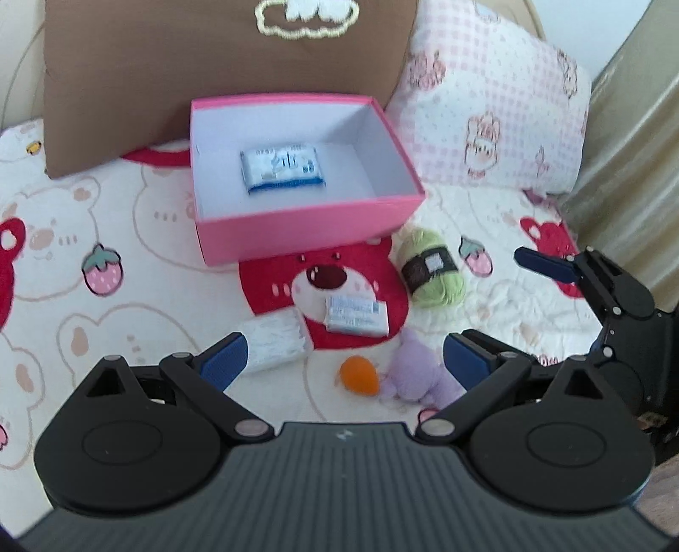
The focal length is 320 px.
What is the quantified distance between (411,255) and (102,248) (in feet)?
1.406

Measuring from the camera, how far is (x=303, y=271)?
0.413m

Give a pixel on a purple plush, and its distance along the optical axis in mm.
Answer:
(414,373), 356 mm

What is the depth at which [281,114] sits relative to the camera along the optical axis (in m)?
0.435

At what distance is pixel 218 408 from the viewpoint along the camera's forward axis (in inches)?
2.61

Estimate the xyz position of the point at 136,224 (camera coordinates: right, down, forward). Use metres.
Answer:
(-0.285, -0.053, 0.369)

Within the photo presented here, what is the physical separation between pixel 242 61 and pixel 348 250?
1.052ft

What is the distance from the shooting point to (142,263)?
13.81 inches

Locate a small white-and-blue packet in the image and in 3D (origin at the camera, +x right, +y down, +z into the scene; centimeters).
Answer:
(356, 314), at (1.7, 6.4, 39.0)

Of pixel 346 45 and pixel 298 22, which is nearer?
pixel 298 22

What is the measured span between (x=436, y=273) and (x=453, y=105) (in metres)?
0.331

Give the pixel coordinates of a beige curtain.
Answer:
[628,161]

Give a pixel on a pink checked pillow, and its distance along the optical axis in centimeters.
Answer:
(500, 110), 53.5 centimeters

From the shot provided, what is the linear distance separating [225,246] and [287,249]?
0.289 ft

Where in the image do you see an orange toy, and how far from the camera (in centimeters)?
[359, 375], 34.4 centimeters

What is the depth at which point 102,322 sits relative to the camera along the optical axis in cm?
29.8

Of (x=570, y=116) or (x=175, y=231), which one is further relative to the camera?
(x=570, y=116)

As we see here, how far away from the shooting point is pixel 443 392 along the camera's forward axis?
35.3 centimetres

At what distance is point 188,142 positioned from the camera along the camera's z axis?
44.7 centimetres

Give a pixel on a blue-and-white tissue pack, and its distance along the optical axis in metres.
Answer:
[282,170], 0.452 metres

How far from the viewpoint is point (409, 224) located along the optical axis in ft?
1.668

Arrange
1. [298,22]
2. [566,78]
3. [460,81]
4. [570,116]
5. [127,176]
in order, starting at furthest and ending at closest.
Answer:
[570,116] → [566,78] → [460,81] → [127,176] → [298,22]

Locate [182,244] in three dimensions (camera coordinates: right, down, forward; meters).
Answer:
(-0.212, -0.023, 0.382)
